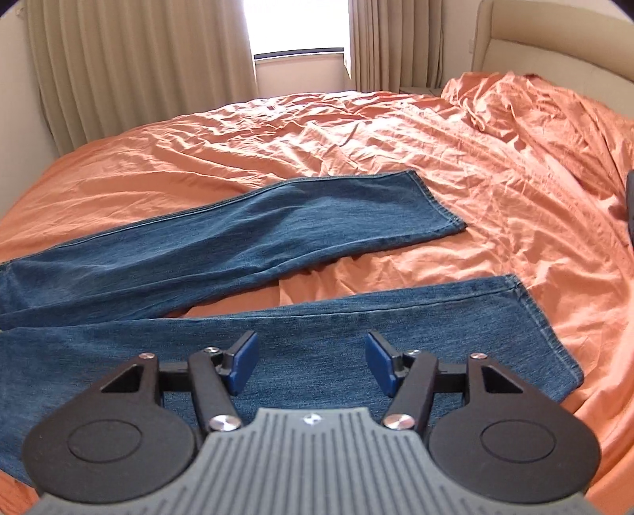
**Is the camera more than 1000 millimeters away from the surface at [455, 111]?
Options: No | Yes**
No

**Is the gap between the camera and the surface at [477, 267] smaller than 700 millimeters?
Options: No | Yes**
Yes

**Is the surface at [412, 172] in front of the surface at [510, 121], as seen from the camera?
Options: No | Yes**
Yes

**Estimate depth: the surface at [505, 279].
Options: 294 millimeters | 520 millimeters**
294 millimeters

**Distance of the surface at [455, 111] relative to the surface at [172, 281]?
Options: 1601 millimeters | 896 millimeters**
896 millimeters

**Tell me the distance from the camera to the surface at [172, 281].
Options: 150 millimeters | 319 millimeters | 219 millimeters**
319 millimeters

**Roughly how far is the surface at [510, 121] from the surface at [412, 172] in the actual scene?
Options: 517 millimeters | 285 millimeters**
517 millimeters

